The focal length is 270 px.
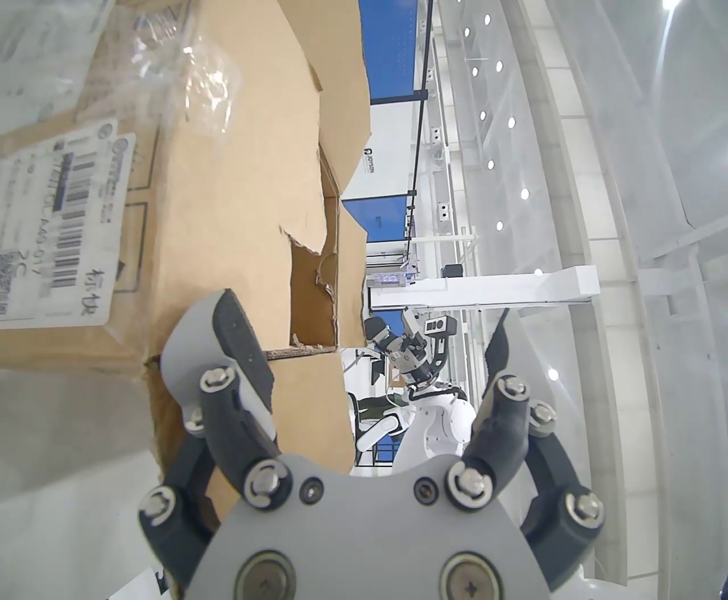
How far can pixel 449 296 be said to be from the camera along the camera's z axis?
512.1 centimetres

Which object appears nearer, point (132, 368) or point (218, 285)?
point (132, 368)

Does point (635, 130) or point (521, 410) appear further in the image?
point (635, 130)

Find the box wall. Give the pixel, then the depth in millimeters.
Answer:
[227, 169], 123 millimeters

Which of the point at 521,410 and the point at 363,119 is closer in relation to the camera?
the point at 521,410

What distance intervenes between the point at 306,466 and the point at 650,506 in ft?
21.087

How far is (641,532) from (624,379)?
2420 millimetres

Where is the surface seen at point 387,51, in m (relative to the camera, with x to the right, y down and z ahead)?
(0.101, -1.698, 1.780)

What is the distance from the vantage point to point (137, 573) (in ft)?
0.723

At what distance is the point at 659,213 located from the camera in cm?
354.7

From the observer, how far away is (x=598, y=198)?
427.9 centimetres

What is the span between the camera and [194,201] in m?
0.105

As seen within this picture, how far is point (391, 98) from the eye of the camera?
83.61 inches

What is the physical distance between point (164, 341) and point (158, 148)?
0.233ft

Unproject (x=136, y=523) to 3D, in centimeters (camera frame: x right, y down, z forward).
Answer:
(-21.6, 20.5, 22.8)

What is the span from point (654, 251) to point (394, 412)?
444.2 centimetres

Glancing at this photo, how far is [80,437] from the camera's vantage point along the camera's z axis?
19.1cm

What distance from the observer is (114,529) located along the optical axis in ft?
0.680
